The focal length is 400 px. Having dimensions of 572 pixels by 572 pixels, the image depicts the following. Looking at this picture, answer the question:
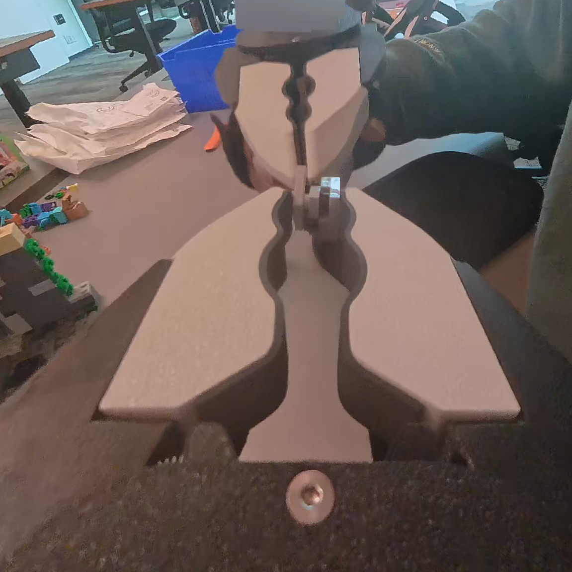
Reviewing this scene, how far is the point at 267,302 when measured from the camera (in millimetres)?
84

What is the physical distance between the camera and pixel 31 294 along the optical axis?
32.3 centimetres

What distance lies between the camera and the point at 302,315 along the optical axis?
289mm

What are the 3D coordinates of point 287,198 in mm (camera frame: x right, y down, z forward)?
(1, -28, 118)

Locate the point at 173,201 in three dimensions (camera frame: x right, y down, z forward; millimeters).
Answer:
(-124, -103, 451)

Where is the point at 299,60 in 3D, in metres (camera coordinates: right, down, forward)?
(0.008, -0.125, 0.200)

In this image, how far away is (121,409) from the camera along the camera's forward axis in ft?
0.225

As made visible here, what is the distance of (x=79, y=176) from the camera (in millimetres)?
563

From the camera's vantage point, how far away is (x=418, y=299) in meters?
0.083

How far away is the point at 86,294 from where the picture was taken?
34.1cm

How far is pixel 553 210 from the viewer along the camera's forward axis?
0.645 ft

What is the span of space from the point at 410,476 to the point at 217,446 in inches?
1.06

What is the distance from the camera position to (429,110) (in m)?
0.301
